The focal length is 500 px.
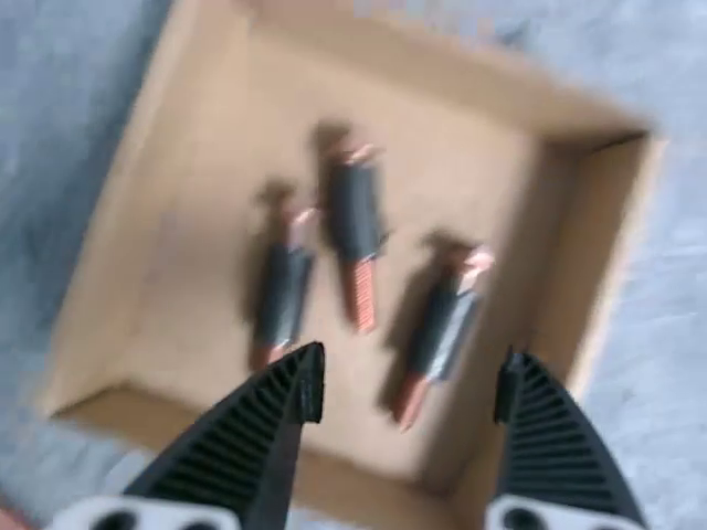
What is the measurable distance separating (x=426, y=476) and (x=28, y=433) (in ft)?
0.504

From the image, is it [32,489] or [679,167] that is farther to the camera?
[679,167]

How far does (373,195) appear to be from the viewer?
0.192 metres

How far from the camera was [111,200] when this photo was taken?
0.502 feet

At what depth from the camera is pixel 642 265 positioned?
0.703ft

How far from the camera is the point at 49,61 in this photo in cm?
19.1

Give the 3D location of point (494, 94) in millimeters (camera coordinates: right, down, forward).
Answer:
(47, -63, 185)

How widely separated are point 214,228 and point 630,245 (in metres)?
0.152

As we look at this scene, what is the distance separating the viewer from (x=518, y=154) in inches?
8.12

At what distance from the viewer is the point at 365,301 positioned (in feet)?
0.635

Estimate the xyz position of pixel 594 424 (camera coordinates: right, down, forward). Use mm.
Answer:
(97, 68, 213)

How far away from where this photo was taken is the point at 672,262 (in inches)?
8.56

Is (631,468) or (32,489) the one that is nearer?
(32,489)

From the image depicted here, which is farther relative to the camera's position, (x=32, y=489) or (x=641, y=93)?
(x=641, y=93)

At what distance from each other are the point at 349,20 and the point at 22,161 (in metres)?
0.133

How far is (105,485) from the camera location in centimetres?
18.9

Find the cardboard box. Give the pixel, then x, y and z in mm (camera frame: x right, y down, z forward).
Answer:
[442, 167], at (31, -40, 203)

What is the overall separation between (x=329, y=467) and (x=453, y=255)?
96mm
